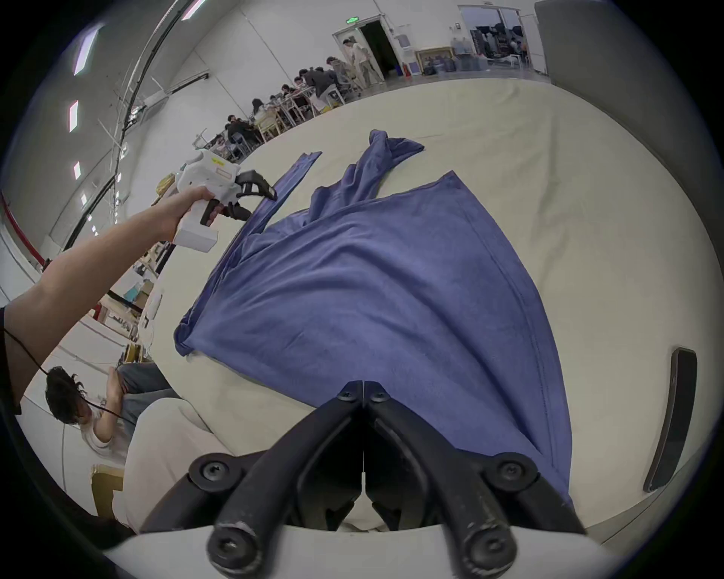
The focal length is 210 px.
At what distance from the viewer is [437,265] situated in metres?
0.207

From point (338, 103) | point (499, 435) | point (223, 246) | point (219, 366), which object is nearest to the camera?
point (499, 435)

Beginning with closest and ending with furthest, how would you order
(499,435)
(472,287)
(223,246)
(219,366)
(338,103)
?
(499,435), (472,287), (219,366), (223,246), (338,103)

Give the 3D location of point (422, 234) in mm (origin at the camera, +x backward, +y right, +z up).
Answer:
(-235, 70, 64)

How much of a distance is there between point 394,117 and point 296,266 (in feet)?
1.821

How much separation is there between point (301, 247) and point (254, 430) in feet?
0.828

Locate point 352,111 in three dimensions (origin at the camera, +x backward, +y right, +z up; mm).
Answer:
(-755, -42, 814)

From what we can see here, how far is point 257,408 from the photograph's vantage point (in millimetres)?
210

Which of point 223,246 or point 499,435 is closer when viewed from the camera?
point 499,435

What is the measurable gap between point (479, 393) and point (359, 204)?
0.899 feet

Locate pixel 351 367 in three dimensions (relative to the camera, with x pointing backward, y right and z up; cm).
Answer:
(-19.0, -1.0, -7.2)

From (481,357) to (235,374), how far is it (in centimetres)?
29.4

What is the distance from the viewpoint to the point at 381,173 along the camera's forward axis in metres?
0.331

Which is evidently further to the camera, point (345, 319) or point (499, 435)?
point (345, 319)

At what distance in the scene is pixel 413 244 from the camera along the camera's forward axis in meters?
0.232

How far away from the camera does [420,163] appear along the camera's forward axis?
0.315m

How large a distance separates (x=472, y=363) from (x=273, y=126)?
585.3 cm

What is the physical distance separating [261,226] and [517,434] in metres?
0.518

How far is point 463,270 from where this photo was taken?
0.193 metres

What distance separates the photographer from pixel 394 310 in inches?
7.94

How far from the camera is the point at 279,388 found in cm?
21.0

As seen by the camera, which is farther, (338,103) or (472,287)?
(338,103)

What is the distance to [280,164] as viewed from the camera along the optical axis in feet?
2.112
